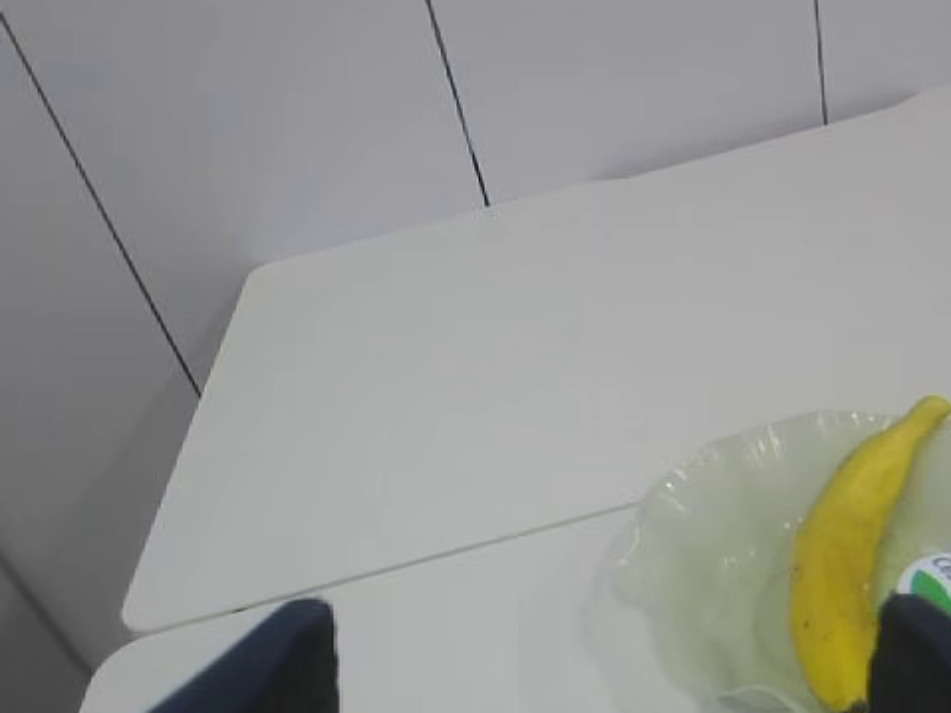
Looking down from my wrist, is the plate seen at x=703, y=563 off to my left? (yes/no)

No

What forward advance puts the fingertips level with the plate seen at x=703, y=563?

0.364 m

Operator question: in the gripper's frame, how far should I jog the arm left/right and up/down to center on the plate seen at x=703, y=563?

Right by 0.061 m, then down by 0.196 m

